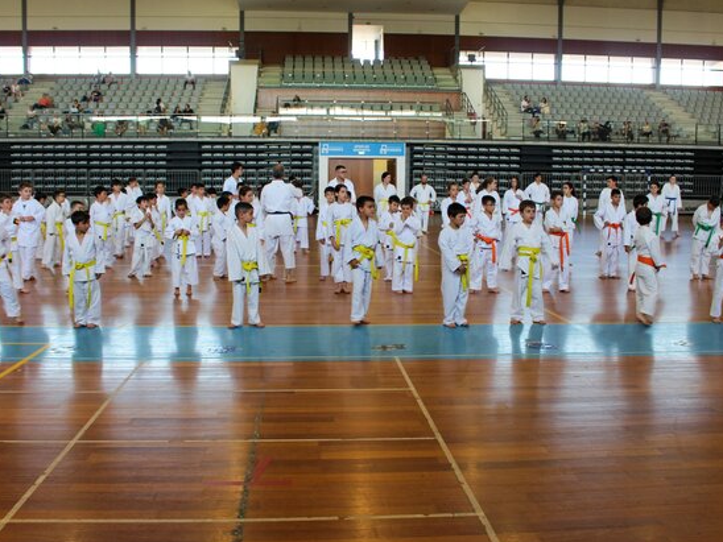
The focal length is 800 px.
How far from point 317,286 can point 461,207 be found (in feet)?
13.8

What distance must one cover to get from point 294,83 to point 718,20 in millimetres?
19280

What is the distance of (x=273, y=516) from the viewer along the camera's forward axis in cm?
446

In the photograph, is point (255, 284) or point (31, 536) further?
point (255, 284)

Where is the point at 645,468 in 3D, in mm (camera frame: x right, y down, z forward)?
(1836, 1277, 5188)

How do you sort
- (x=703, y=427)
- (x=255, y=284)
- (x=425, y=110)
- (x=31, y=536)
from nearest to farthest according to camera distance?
(x=31, y=536)
(x=703, y=427)
(x=255, y=284)
(x=425, y=110)

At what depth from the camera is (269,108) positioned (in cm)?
2695

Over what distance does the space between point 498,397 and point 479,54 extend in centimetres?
2942

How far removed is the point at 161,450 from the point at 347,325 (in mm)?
4529

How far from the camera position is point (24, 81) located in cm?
3167

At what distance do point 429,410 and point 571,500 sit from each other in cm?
187

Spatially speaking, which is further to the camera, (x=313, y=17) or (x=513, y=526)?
(x=313, y=17)

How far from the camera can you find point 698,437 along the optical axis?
5.81 metres

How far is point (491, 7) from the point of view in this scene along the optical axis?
112ft

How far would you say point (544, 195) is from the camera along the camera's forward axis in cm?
1848

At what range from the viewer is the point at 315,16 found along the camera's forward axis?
33.6 m

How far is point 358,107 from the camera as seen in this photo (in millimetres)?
25964

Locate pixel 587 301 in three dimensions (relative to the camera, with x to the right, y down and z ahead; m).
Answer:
(3.25, 0.44, 11.53)

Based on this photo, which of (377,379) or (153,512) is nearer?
(153,512)

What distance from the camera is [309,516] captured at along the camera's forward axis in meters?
4.47

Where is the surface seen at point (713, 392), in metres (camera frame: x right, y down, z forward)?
(3.07, 1.06, 6.99)

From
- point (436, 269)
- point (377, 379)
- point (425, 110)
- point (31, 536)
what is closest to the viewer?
point (31, 536)

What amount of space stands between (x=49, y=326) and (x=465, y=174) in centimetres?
1913
